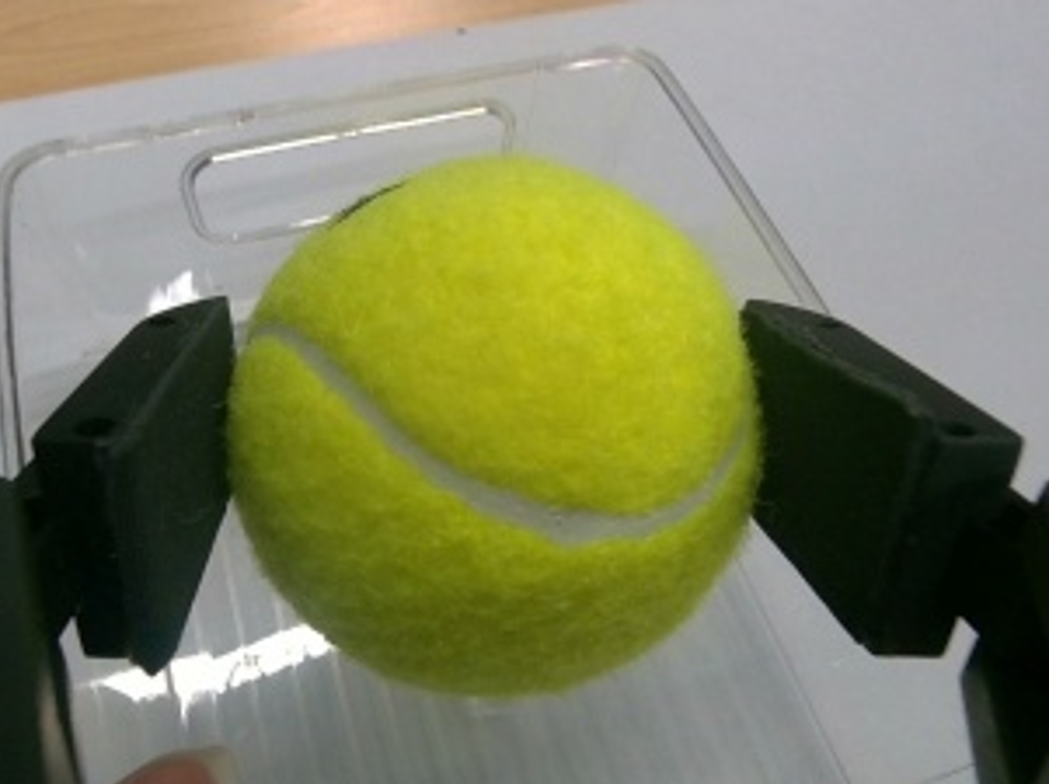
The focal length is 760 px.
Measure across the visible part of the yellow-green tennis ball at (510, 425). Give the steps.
Real size ≈ 6.8 cm
Edge pixels: (231, 425), (757, 425)
Size in the image = 757 - 231 = 526 px
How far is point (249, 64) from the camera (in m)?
0.297
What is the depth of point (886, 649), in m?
0.084
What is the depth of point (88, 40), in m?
0.332
